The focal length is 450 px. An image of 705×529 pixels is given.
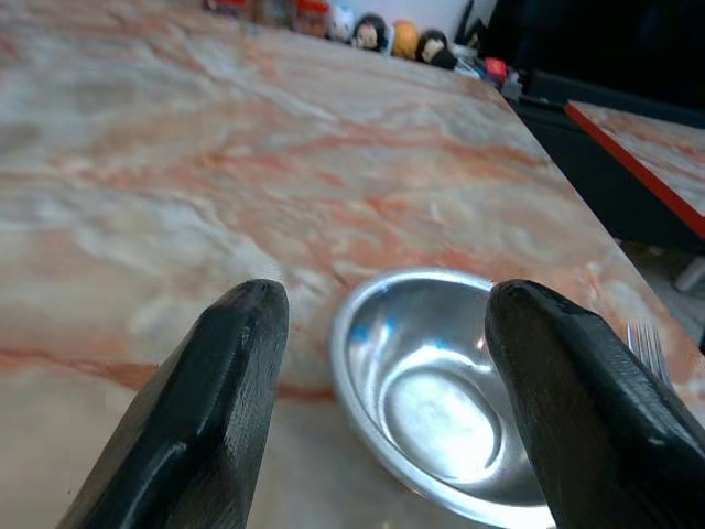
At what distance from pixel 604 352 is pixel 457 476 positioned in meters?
0.143

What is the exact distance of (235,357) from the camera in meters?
0.068

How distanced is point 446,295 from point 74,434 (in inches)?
6.82

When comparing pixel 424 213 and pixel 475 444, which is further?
pixel 424 213

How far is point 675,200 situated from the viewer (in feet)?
1.807

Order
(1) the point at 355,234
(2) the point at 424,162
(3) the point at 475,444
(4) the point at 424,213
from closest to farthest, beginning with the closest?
(3) the point at 475,444 < (1) the point at 355,234 < (4) the point at 424,213 < (2) the point at 424,162

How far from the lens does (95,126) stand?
1.194ft

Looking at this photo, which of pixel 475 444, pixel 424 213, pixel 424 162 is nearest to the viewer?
pixel 475 444

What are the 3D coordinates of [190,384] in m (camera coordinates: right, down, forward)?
(-0.024, 0.017, 0.063)

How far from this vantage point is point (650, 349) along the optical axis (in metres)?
0.287

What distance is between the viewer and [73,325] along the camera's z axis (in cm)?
20.9

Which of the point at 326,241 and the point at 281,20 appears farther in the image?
the point at 281,20

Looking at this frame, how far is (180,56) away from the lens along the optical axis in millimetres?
548

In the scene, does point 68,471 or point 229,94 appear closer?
point 68,471

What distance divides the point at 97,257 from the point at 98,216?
40 mm

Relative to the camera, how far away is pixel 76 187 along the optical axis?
0.960ft

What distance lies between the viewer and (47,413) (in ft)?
0.571

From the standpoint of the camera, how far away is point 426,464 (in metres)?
0.189

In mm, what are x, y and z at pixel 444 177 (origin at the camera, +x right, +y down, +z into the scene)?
(83, -83, 430)

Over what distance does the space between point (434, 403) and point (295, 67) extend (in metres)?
0.540

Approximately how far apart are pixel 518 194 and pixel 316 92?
0.280m

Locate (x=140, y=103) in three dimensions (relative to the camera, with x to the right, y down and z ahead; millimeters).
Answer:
(-207, -153, 420)
